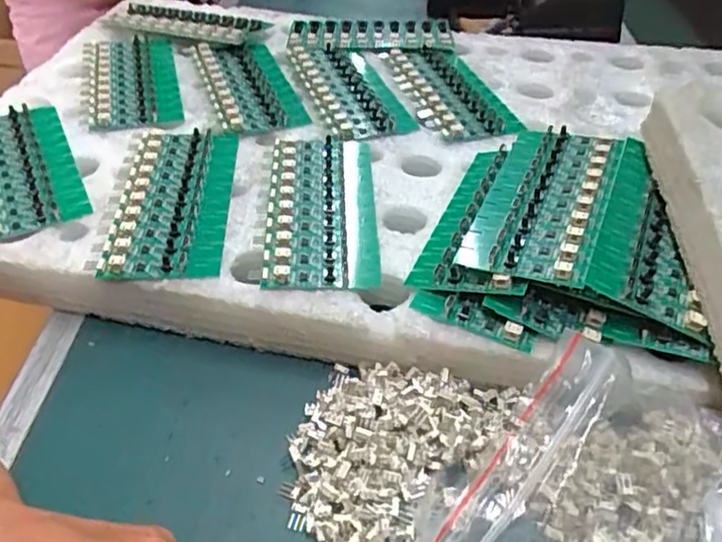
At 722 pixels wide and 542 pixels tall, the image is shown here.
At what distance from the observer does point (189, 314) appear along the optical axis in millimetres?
345

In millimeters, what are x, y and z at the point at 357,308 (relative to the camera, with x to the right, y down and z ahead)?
(-2, 19, 330)

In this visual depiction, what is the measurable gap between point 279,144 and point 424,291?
0.155m

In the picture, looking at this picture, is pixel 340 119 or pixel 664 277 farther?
pixel 340 119

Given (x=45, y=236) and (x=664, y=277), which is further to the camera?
(x=45, y=236)

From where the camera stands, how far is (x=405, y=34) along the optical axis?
570mm

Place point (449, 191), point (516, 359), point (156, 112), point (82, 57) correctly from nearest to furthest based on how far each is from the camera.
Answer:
point (516, 359) → point (449, 191) → point (156, 112) → point (82, 57)

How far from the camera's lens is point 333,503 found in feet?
0.925

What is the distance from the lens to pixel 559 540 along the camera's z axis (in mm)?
273

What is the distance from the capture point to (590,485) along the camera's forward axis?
285mm

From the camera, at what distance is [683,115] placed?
35.7 cm

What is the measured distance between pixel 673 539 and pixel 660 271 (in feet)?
0.399

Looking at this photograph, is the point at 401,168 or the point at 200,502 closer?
the point at 200,502

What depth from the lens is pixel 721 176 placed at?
316 mm

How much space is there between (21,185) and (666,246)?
1.190 ft

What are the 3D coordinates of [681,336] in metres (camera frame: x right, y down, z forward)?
(0.146, 0.030, 0.301)

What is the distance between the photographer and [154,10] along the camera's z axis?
22.86 inches

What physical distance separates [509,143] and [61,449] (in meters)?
0.315

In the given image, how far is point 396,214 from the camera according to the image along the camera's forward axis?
392 millimetres

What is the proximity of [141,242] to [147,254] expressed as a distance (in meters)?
0.012

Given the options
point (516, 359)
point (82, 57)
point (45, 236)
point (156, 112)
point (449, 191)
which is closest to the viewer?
point (516, 359)

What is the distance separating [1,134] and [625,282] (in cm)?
39.2

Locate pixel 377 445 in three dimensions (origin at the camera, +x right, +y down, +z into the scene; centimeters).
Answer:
(0.7, 7.8, 29.8)
